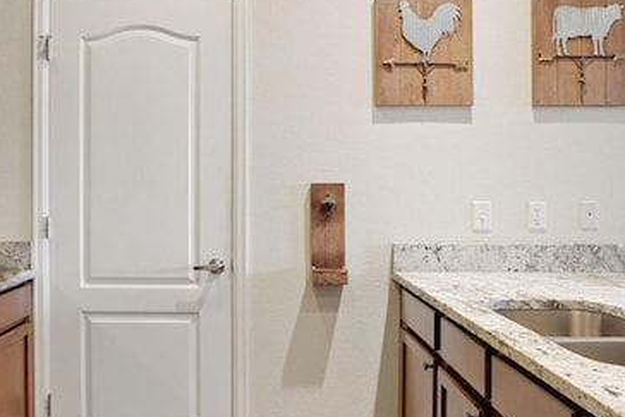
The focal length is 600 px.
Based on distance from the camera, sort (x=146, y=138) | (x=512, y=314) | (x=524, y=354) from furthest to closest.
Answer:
(x=146, y=138)
(x=512, y=314)
(x=524, y=354)

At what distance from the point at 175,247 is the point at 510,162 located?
144 cm

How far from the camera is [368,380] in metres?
2.55

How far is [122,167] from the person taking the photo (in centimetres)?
241

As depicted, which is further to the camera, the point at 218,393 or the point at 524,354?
the point at 218,393

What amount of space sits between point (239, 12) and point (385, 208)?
101cm

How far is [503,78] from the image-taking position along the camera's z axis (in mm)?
2566

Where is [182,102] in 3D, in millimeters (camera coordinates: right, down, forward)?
(-542, -444, 2427)

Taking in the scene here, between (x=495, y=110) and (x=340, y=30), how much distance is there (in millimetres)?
722

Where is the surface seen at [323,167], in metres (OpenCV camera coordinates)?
(0.04, -0.17, 2.51)

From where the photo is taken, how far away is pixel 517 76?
2.57 m

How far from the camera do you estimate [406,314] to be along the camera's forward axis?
8.02 feet

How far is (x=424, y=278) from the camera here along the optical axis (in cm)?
237

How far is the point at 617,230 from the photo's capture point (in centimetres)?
264

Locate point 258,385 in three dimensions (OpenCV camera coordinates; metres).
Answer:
(-0.23, 0.73, 2.50)

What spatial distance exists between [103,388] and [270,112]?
135cm

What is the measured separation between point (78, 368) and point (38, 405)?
0.72 ft

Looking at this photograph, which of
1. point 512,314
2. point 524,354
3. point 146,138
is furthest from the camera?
point 146,138

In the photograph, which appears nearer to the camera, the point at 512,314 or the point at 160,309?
the point at 512,314

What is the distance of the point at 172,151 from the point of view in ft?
7.96

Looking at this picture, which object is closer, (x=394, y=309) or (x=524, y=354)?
(x=524, y=354)

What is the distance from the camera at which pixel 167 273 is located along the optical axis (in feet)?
8.03

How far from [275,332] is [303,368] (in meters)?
0.19
